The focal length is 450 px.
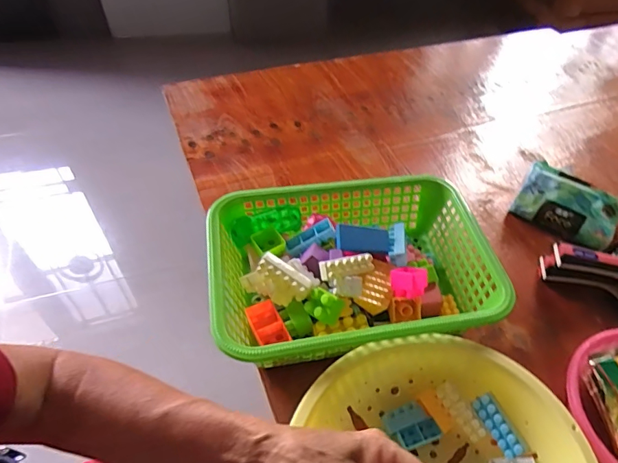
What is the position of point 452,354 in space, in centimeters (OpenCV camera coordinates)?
(13.9, 11.8, 41.5)

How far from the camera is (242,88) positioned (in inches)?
34.54

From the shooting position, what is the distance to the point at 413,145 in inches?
29.84

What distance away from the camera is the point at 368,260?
1.585ft

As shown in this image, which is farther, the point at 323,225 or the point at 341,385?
the point at 323,225

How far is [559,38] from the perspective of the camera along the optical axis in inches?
41.91

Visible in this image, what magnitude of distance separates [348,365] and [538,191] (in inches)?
15.15

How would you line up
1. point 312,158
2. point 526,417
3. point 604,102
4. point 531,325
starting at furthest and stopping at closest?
point 604,102 → point 312,158 → point 531,325 → point 526,417

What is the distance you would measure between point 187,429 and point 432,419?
0.229m

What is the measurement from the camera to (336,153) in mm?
724

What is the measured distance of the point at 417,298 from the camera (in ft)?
1.556

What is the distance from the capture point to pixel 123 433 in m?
0.320

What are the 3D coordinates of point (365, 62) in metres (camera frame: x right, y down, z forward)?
(0.119, -0.344, 0.939)

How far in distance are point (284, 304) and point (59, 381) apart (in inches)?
8.54

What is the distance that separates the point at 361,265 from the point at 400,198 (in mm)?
134

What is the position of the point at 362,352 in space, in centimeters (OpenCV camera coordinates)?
(5.1, 11.4, 41.3)

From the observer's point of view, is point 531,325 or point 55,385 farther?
point 531,325

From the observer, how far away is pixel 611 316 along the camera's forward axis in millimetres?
498

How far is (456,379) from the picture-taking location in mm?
420

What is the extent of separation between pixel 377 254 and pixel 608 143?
1.758ft

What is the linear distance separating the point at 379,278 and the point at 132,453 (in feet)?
0.959

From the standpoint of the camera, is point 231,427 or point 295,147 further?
point 295,147

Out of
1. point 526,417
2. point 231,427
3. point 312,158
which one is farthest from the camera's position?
point 312,158
